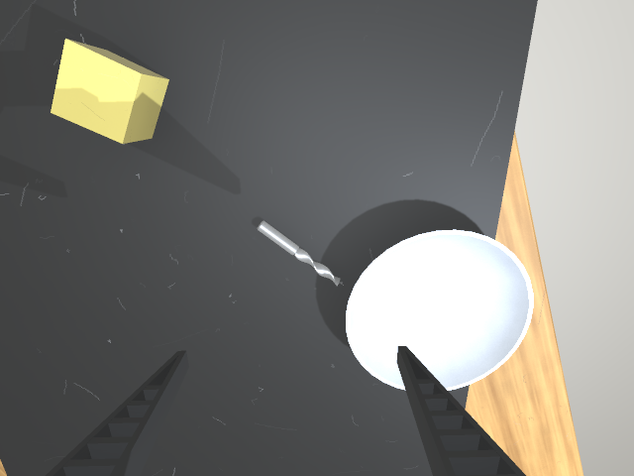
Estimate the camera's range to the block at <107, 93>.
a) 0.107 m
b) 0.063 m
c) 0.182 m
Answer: c) 0.182 m
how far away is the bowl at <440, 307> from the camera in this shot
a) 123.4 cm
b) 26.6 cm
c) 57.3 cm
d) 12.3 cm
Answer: b) 26.6 cm
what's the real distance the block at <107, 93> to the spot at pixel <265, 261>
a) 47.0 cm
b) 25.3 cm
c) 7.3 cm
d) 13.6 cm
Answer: d) 13.6 cm
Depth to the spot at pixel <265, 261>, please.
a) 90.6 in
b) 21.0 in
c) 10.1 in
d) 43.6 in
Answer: c) 10.1 in
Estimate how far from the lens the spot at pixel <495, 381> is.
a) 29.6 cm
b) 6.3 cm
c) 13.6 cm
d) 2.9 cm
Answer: a) 29.6 cm
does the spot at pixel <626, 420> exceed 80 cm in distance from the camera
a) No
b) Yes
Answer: b) Yes
